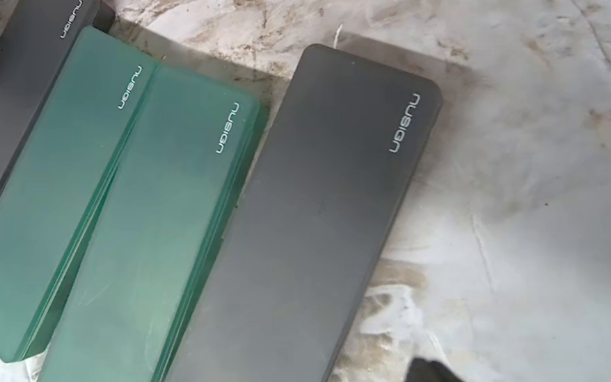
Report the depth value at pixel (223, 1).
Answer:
0.283 m
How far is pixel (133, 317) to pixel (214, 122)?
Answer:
0.107 m
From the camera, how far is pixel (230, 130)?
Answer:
0.245 m
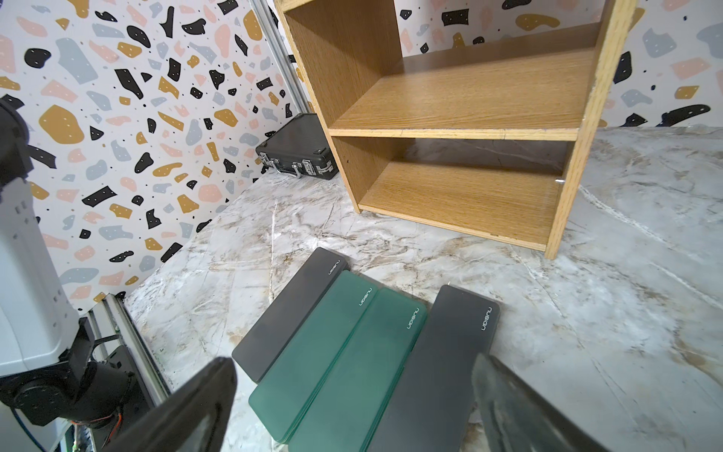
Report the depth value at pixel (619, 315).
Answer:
0.266 m
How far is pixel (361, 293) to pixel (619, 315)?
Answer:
0.282 m
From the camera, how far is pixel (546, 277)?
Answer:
0.315 m
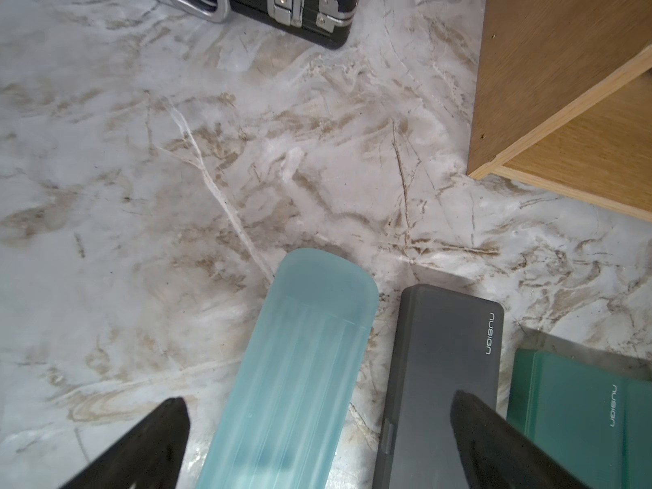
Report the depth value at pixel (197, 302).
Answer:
0.191 m
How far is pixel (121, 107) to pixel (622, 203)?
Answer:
0.411 m
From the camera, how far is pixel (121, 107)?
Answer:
0.208 m
